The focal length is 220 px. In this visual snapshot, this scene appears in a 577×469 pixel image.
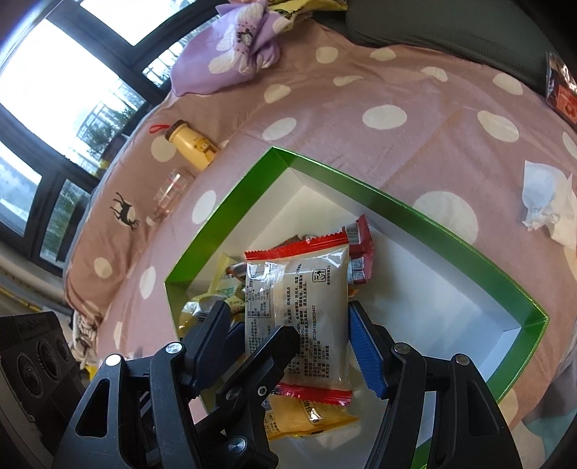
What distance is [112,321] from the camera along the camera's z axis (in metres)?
0.456

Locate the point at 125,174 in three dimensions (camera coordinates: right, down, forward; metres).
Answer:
(-0.424, -0.190, 0.447)

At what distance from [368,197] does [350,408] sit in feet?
0.547

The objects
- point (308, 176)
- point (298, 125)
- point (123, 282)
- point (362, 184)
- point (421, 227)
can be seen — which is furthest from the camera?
point (123, 282)

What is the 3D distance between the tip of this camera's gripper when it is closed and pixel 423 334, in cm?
10.9

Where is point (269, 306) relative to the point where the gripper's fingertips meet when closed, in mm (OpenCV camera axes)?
(-11, -3, -7)

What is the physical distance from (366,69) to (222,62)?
1.011 feet

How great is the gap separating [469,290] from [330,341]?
11.0cm

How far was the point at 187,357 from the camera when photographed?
0.072 m

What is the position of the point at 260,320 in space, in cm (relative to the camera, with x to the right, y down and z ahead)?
(-1.6, 4.3, 12.4)

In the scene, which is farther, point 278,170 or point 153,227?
point 153,227

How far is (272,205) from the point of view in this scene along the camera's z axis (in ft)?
0.851

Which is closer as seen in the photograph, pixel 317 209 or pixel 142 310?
pixel 317 209

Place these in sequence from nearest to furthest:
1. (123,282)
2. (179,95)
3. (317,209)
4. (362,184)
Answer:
1. (362,184)
2. (317,209)
3. (179,95)
4. (123,282)

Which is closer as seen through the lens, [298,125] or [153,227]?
[298,125]

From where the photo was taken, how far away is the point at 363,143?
0.258 m

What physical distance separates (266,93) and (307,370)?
570mm

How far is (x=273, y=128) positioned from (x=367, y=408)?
0.439 m

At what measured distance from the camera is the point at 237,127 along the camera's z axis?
18.71 inches

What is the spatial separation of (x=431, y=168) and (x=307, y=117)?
24.2 cm

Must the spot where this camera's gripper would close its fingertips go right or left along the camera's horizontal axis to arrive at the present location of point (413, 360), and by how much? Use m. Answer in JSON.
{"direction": "right", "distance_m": 0.046}

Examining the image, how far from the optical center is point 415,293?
0.155m

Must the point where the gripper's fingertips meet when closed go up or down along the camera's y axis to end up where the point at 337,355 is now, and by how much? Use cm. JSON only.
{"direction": "down", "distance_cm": 2.0}

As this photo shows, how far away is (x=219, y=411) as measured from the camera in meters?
0.064

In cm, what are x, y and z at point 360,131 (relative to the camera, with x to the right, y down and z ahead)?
(10.3, -16.2, 27.1)

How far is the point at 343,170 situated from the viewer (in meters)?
0.256

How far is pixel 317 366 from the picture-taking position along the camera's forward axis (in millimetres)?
108
